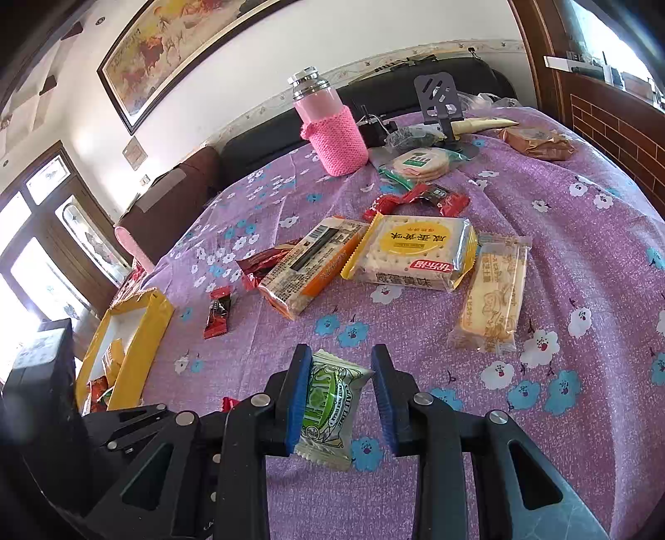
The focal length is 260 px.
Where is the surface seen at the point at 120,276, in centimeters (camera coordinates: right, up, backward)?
(-278.6, 10.9, -236.6)

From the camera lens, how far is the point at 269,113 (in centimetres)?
140.1

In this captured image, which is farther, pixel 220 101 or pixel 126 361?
pixel 220 101

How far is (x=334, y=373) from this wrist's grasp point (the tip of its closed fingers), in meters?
0.02

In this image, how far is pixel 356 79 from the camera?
1155 millimetres

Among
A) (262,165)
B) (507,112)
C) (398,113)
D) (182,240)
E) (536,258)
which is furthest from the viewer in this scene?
(262,165)

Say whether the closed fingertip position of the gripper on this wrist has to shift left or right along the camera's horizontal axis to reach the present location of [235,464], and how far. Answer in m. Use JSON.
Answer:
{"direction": "left", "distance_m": 0.027}

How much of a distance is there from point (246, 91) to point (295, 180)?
4.857 ft

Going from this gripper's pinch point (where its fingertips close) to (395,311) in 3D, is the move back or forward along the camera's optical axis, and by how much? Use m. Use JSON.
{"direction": "forward", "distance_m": 0.052}

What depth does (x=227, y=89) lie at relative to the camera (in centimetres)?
126.5

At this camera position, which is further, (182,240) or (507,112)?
(182,240)

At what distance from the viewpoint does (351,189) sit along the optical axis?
32.2cm

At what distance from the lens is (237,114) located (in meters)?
1.42

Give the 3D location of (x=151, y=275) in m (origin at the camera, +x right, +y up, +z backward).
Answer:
(-0.416, 0.023, -0.453)

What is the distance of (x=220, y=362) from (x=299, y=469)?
13.2cm

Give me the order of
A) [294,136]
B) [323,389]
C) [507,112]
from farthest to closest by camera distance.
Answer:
1. [294,136]
2. [507,112]
3. [323,389]

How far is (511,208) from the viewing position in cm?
18.8

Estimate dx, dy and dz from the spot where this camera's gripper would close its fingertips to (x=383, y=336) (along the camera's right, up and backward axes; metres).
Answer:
(0.029, 0.001, -0.042)

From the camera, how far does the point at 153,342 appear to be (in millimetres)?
274

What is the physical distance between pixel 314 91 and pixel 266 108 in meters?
1.49

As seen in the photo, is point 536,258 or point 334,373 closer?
point 334,373

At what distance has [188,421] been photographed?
0.206 ft

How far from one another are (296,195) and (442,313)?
29.2 cm

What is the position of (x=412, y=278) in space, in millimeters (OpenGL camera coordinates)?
(51, 5, -176)

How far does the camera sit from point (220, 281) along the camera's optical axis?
314 millimetres

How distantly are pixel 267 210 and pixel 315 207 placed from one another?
0.278ft

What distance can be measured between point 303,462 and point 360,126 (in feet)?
1.53
